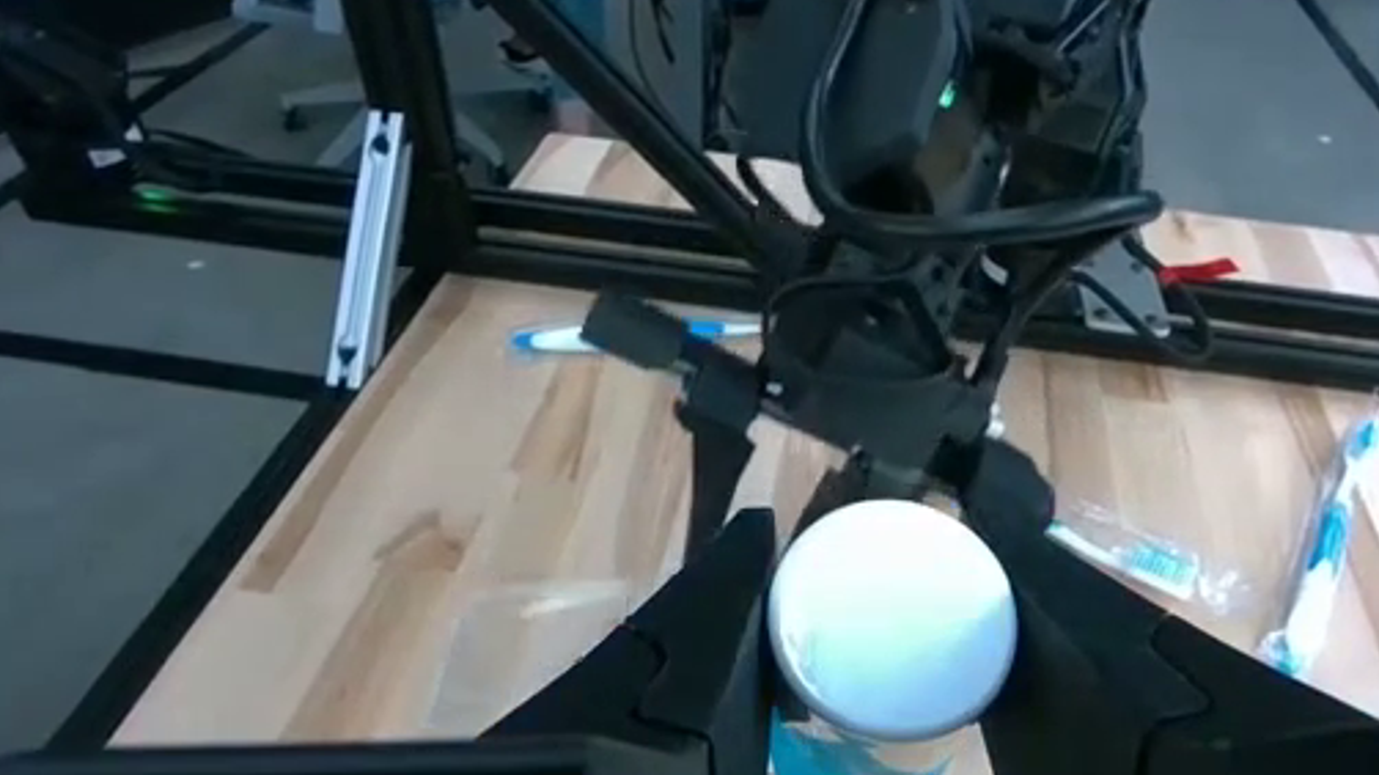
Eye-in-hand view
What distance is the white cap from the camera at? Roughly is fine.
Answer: Close to 80 mm.
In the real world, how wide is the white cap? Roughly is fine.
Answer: Just about 23 mm.
